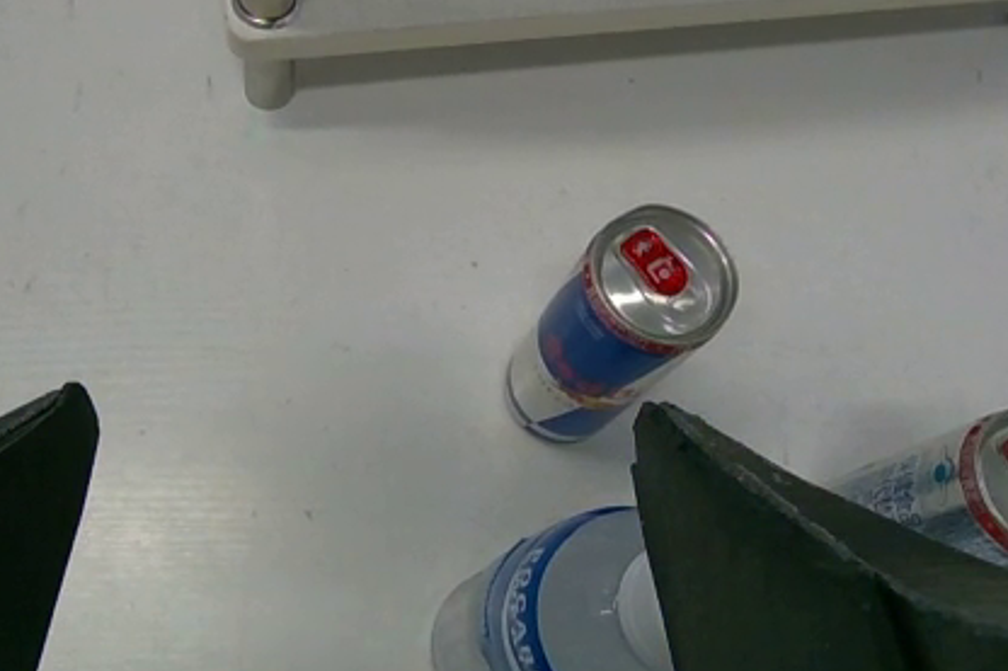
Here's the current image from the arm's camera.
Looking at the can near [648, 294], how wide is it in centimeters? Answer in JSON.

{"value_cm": 4.5}

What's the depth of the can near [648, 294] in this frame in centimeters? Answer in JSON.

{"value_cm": 31.6}

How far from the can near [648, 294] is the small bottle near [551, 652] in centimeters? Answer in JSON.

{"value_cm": 12.8}

